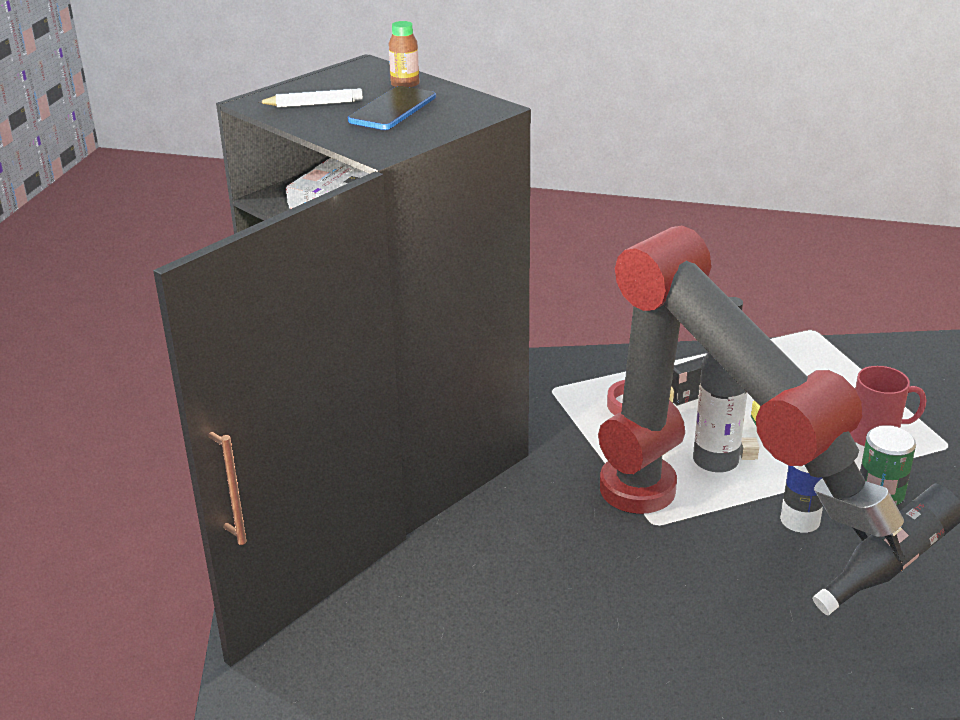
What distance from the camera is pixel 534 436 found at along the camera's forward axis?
2.10 m

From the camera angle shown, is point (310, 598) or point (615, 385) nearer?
point (310, 598)

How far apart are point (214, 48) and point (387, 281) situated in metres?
3.34

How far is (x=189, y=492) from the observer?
3124mm

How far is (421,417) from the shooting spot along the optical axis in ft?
5.93

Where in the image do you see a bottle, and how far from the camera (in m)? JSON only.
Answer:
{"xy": [403, 55], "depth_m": 1.779}

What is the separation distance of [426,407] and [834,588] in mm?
623

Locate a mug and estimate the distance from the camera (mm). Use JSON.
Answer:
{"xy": [883, 400], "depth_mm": 2002}

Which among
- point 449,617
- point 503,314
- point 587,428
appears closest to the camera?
point 449,617

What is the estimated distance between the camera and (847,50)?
4.08 meters

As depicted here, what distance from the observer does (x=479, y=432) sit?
75.88 inches

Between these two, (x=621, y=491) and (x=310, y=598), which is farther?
(x=621, y=491)

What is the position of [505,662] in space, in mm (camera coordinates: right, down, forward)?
(35, 411, 1665)

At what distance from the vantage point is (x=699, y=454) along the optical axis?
2010 millimetres

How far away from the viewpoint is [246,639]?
1.67 m

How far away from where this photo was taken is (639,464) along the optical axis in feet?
6.11

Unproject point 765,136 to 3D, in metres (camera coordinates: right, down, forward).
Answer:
(1.004, -0.786, 4.307)

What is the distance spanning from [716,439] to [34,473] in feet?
6.50

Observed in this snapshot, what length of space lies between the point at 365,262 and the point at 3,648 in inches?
63.09
